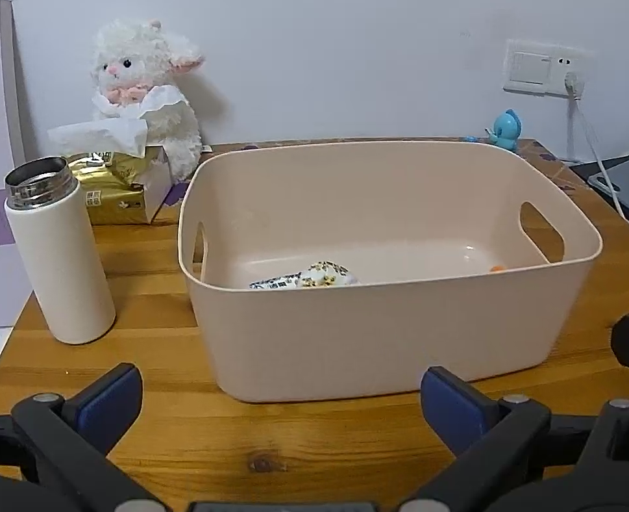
<question>Give me the depth of the spot at (487, 236). No need to be exact.</question>
<answer>18 inches.</answer>
<question>Quick sanity check: the spot at (231, 485) more than 5 inches out from the camera? (yes/no)</question>
<answer>Yes.</answer>
<question>Which of the two, the spot at (120, 452) or the spot at (465, 167), is further from the camera?</question>
<answer>The spot at (465, 167).</answer>
<question>If you measured straight from the spot at (487, 236) to the spot at (197, 449) with a ruler, what would you get? No need to be exact.</question>
<answer>13 inches.</answer>
